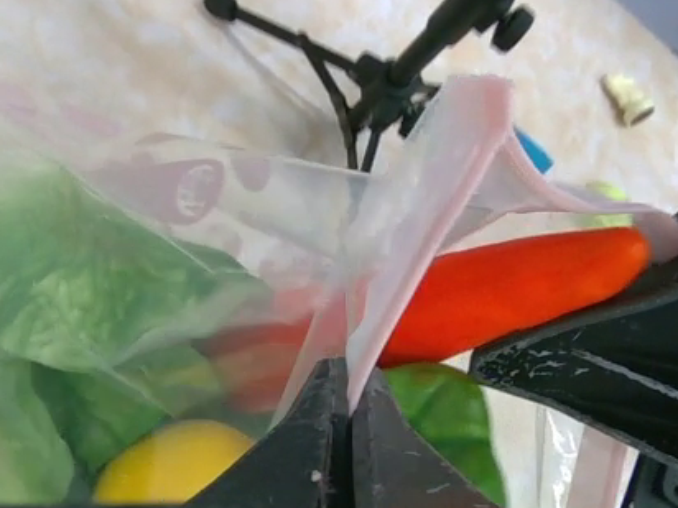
farther from camera: the spot at pixel 667,219 or the spot at pixel 236,96?
The spot at pixel 236,96.
The spot at pixel 604,79 and the spot at pixel 180,120: which one is nearer to the camera?
The spot at pixel 180,120.
So which is further, the spot at pixel 395,79 or the spot at pixel 627,482?
The spot at pixel 627,482.
Estimate the true distance between the spot at pixel 395,79 and the spot at pixel 627,482. Round it.
31 cm.
Estimate how far the spot at pixel 254,92 lies from the spot at pixel 667,219 in the physical scene. Round it.
29 cm.
What's the range from the camera to the spot at pixel 254,92? Round it.
44 cm.
